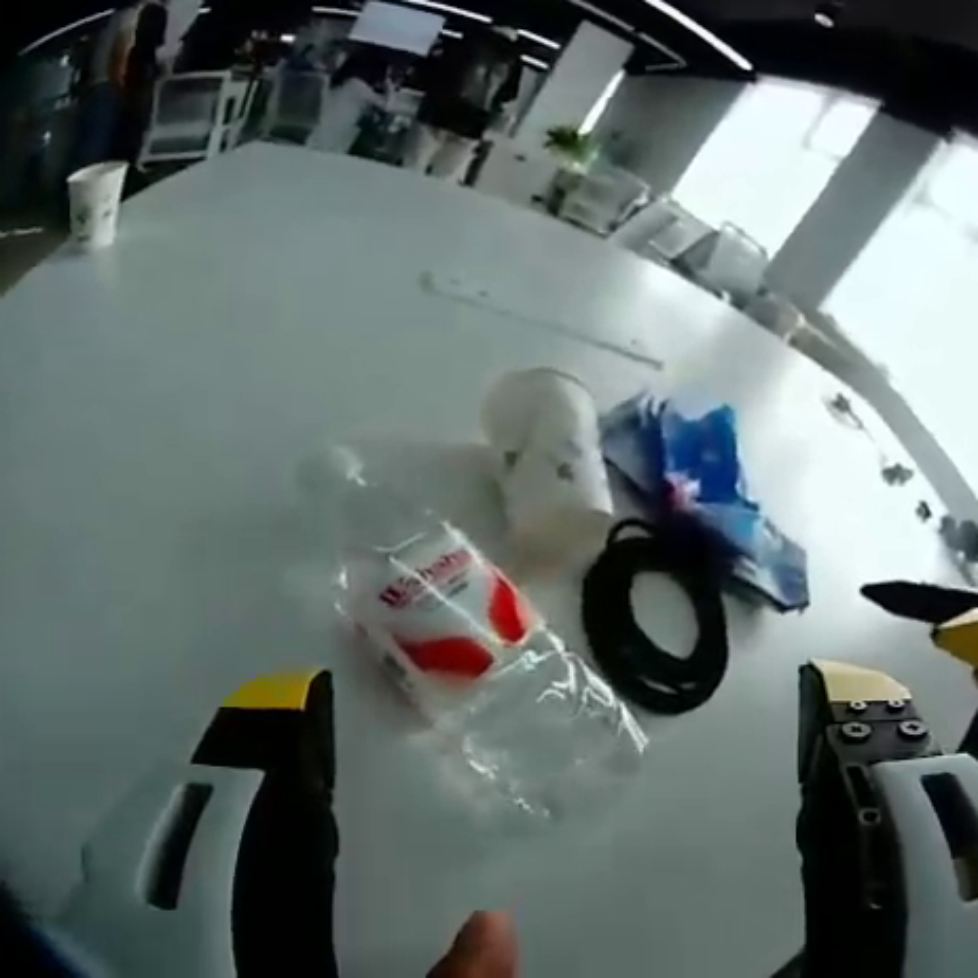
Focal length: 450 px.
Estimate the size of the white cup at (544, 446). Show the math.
Physical size ≈ 11.1 cm
Edge pixels: (531, 369), (564, 563)
Size in pixels = sqrt((564 - 531)^2 + (563 - 369)^2) = 197 px
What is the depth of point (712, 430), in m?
0.361
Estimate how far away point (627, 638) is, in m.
0.223
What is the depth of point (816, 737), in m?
0.072
